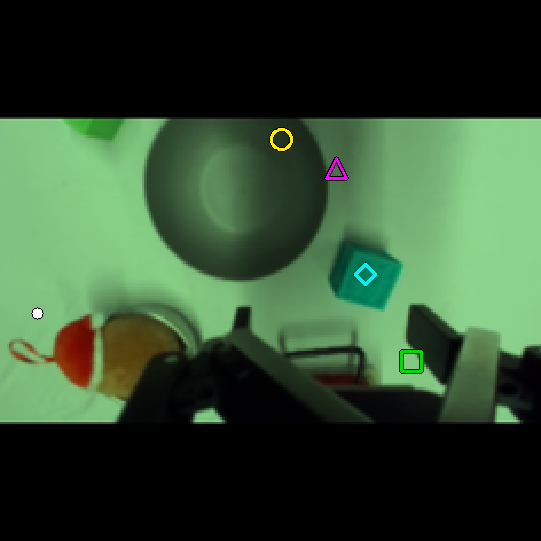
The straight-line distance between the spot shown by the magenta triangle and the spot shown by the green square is 27.0cm.
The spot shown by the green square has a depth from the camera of 39.1cm.
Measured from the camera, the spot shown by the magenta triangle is 32.6cm away.
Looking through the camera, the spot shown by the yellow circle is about 30.1cm away.
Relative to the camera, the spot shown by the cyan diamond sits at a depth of 30.4cm.
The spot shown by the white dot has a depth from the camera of 37.8cm.
